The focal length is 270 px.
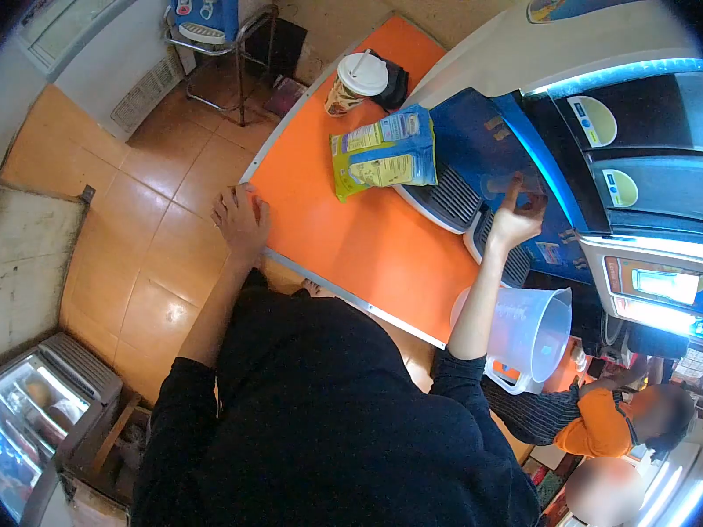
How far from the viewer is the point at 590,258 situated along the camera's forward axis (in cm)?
31.3

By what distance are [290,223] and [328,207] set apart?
0.083 m

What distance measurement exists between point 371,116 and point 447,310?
1.645 feet

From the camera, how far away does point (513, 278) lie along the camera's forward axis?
25.41 inches

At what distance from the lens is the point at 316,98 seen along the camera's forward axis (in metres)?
0.500

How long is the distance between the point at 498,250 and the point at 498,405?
3.224ft

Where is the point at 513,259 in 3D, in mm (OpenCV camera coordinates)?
(435, -15, 632)

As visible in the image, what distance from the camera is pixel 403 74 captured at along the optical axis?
1.809 ft

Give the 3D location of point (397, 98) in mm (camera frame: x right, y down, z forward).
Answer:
(112, -399, 560)

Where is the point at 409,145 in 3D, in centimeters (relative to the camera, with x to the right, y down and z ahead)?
(9.5, -19.4, 40.8)

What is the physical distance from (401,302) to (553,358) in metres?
0.424

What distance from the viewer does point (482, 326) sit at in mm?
388

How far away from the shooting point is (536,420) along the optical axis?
810 millimetres

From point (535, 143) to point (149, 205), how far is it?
4.743 feet

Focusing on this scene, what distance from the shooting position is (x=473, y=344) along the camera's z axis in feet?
1.284

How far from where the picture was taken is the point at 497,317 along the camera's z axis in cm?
52.1

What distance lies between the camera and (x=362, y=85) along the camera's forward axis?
369mm

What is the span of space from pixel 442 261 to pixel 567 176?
1.359 feet
